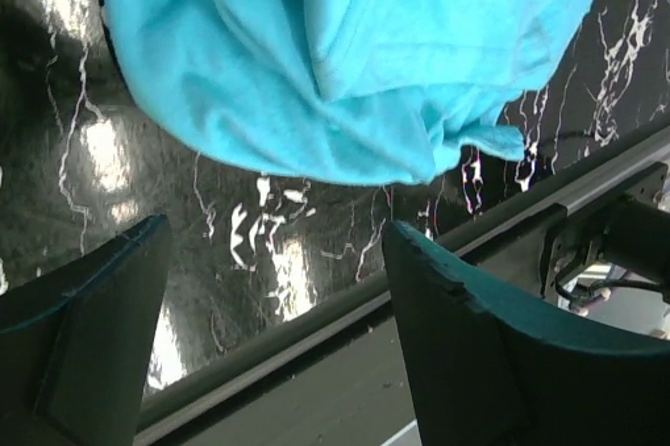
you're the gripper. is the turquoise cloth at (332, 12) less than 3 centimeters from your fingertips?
No
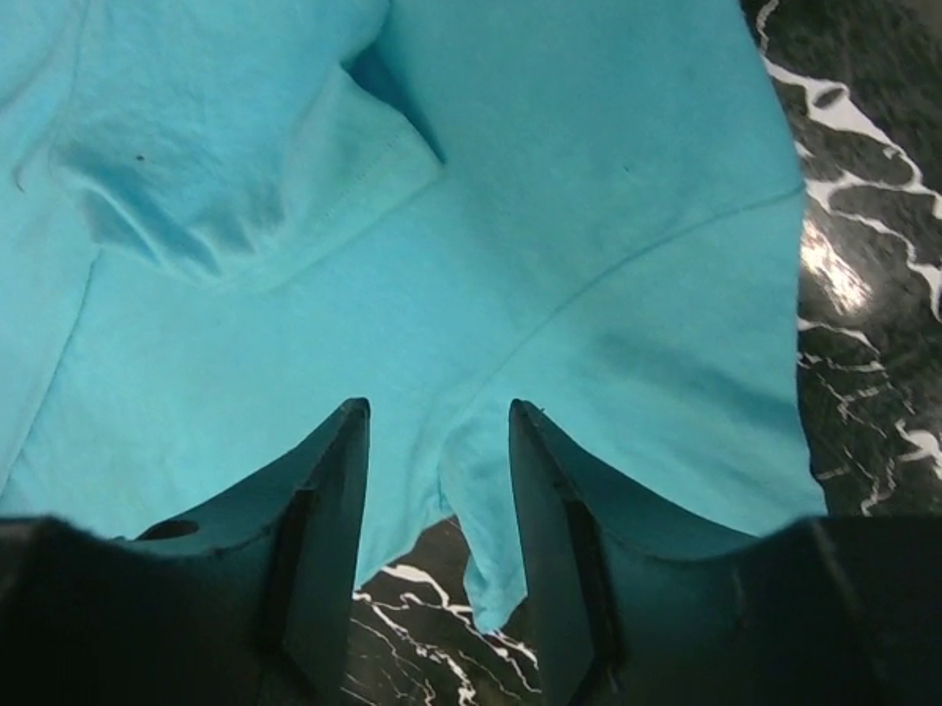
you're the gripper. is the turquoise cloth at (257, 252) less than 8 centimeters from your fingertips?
No
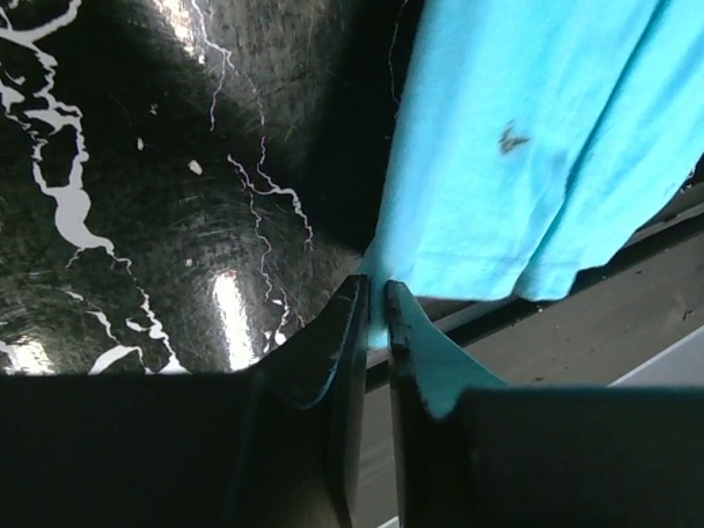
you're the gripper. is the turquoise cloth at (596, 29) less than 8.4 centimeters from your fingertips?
No
